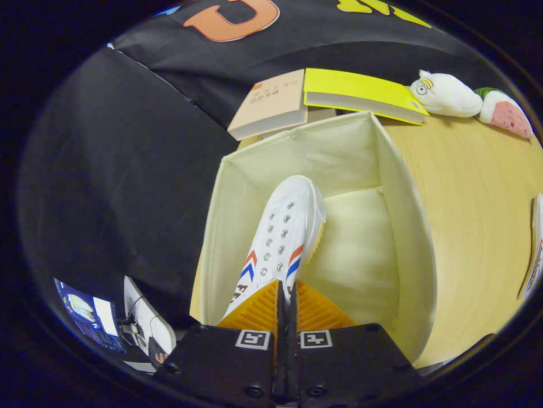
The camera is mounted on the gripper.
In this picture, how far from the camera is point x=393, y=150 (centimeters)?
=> 11.1 cm.
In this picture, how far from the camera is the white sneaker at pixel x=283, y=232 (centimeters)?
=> 15.4 cm.
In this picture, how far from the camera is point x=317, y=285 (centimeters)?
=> 24.4 cm.
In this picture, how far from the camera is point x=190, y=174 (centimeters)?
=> 71.3 cm.
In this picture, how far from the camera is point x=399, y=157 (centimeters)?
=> 10.6 cm.
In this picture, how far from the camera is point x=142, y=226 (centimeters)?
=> 61.7 cm.
